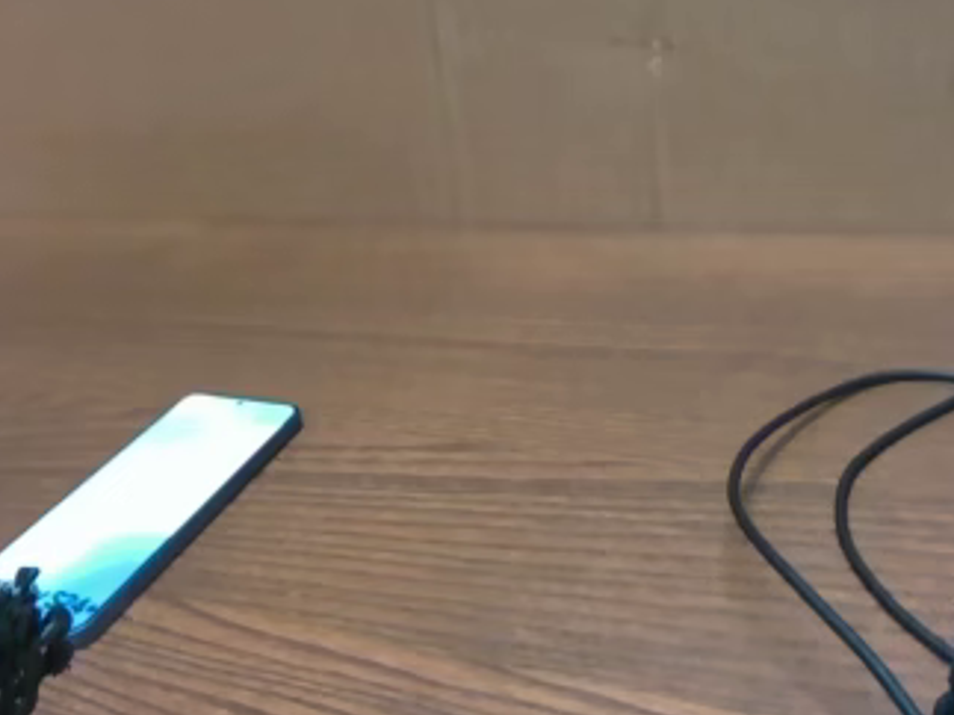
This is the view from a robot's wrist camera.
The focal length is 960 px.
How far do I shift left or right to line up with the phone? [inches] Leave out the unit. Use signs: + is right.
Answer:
-6.6
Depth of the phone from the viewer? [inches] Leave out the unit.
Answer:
16.3
